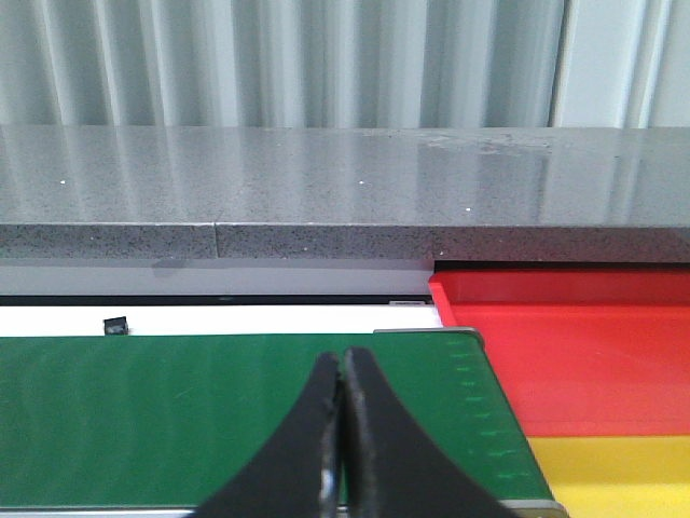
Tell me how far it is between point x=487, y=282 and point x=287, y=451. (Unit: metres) 0.500 m
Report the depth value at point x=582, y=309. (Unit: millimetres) 550 mm
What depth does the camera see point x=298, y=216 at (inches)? 21.5 in
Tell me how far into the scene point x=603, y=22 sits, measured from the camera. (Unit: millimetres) 971 mm
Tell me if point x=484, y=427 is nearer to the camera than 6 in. no
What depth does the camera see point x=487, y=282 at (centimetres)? 55.1 cm
